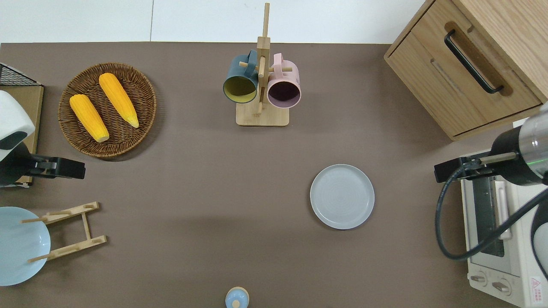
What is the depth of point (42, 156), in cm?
46.2
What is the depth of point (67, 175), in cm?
45.8
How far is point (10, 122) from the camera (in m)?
0.354
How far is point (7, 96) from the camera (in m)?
0.367
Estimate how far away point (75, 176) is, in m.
0.474
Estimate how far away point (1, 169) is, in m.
0.384
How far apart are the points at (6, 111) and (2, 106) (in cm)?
0.7
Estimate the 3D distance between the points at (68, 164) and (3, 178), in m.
0.078
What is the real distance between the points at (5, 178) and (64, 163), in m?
0.070
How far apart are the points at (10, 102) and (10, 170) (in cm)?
9.7
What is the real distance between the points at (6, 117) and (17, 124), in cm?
1.4
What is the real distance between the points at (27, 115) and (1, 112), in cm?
2.4
